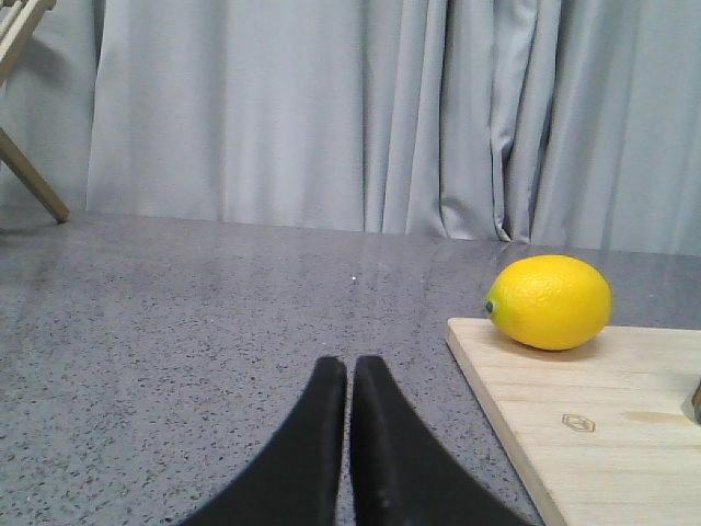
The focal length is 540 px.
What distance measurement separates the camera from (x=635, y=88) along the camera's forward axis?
29.52 inches

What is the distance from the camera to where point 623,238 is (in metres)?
0.792

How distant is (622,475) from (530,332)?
0.117 meters

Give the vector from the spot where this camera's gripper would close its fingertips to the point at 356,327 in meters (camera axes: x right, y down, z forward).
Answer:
(0.005, 0.037, 0.326)

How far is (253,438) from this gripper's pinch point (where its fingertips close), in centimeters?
19.9

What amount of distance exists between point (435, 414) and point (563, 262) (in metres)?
0.140

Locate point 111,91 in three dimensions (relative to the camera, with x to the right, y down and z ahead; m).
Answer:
(-0.302, -0.188, 0.685)

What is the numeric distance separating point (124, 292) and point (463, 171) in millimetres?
452

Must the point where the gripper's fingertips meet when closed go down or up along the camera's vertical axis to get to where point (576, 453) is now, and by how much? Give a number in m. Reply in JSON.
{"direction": "down", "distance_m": 0.073}

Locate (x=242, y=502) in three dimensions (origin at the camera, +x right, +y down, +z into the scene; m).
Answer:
(-0.013, 0.031, 0.064)

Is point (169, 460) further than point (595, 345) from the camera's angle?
No

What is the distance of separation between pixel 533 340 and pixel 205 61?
538 millimetres

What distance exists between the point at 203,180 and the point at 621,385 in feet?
1.853

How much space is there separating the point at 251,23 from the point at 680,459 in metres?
0.652

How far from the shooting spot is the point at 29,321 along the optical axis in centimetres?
40.8

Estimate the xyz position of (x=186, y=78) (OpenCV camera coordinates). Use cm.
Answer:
(-20.9, -20.7, 69.0)

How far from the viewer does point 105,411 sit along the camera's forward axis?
0.307m

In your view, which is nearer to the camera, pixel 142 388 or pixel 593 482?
pixel 593 482

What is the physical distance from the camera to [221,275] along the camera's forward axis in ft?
1.766

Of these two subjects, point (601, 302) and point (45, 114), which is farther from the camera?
point (45, 114)

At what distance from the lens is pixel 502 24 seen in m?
0.681

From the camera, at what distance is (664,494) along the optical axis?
247 mm

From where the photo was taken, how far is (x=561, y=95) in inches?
27.92

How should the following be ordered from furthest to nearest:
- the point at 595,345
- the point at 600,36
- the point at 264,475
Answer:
the point at 600,36, the point at 595,345, the point at 264,475

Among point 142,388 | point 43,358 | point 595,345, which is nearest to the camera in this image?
point 142,388

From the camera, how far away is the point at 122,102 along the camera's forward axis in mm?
689

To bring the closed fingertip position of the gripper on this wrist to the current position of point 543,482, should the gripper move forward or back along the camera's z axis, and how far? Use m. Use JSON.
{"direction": "forward", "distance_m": 0.134}
